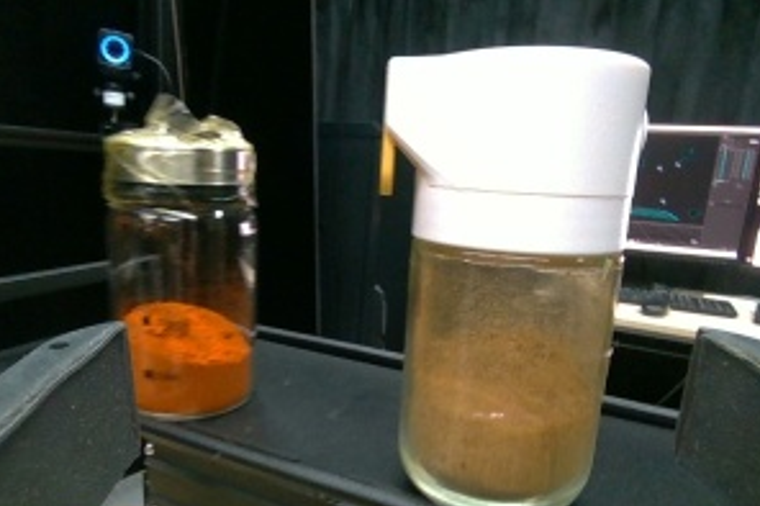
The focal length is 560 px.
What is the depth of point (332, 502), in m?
0.173
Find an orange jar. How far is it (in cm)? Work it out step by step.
Location: (181, 270)
Edge pixels: (109, 256), (255, 256)
Span in the image = 255 − 109 = 146 px
Real span ≈ 5.5 cm
Distance = focal length × real span ÷ span in the image = 560 × 5.5 ÷ 146 = 21.1 cm
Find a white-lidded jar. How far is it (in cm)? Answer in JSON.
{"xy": [509, 291], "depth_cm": 14.1}
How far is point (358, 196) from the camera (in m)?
1.753
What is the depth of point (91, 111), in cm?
119.9
